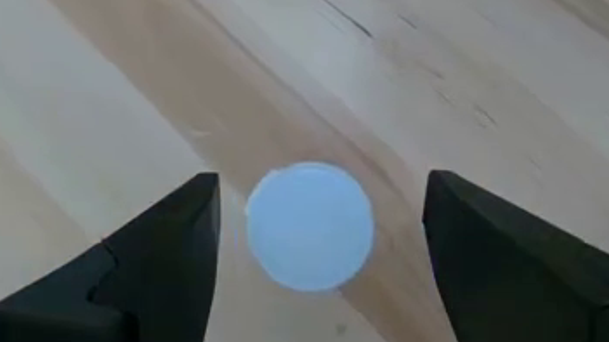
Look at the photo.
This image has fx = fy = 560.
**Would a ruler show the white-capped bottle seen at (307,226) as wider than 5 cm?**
No.

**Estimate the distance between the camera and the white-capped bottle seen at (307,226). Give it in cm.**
11

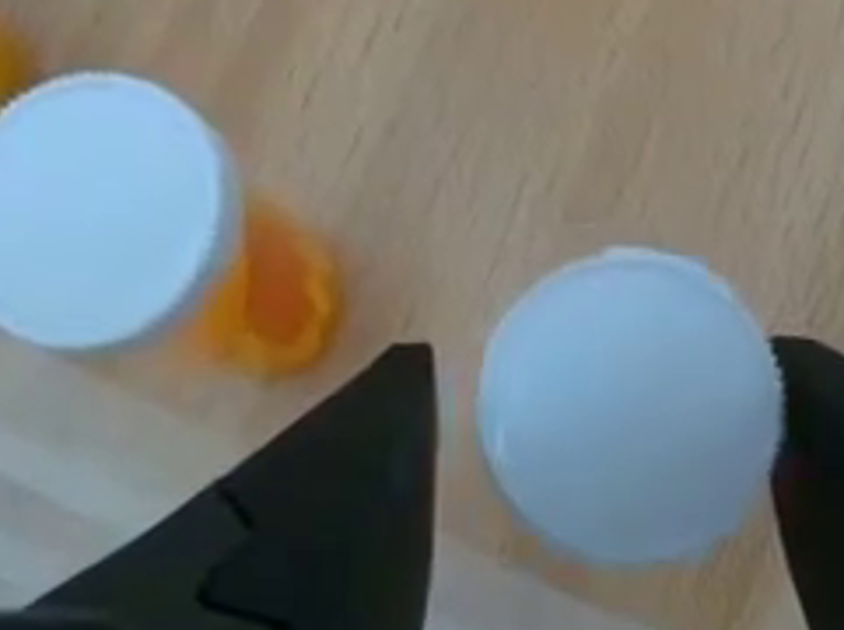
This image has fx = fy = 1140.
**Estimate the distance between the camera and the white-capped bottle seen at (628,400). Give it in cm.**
9

